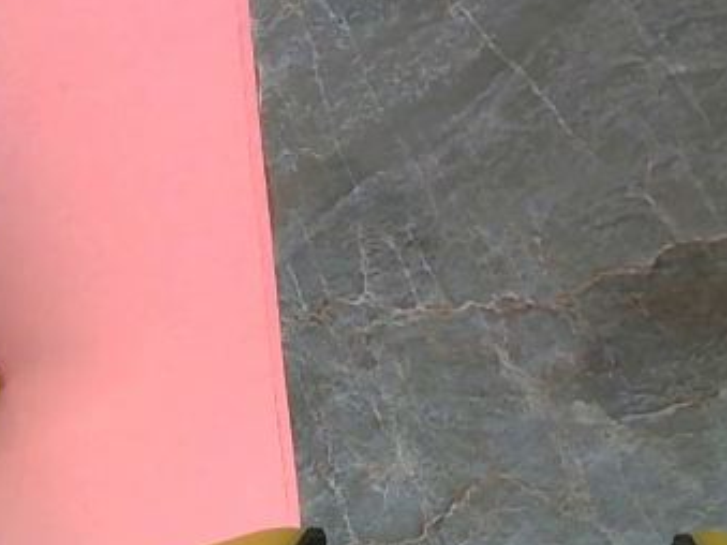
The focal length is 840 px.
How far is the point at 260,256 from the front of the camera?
0.15 metres

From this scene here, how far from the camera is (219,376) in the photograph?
16.2 cm

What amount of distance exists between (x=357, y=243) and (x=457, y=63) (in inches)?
1.34

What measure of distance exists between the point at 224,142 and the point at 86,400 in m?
0.07

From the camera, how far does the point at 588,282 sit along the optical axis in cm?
11.6

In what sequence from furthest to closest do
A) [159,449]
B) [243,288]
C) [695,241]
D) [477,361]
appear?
[159,449], [243,288], [477,361], [695,241]

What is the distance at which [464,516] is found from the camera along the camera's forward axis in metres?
0.14

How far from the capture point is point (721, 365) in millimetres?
106

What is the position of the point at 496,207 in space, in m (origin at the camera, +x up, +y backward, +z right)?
(0.010, -0.122, 0.020)

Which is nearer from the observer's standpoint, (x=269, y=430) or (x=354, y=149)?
(x=354, y=149)

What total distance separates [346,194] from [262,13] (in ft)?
0.11

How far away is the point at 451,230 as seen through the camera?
0.13m

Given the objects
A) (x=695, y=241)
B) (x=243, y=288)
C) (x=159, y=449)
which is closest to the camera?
(x=695, y=241)

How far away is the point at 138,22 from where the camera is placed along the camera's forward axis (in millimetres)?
159

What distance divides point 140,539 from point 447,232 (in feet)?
0.33

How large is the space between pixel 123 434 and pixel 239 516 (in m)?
0.03

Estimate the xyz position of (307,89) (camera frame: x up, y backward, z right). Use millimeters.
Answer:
(30, -139, -9)

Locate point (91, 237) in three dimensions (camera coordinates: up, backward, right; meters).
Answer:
(0.007, -0.177, -0.053)

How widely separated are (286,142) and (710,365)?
0.08 metres

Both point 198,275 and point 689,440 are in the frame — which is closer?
point 689,440

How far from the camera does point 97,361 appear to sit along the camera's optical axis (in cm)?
18.2

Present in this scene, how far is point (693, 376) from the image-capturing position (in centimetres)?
10.9
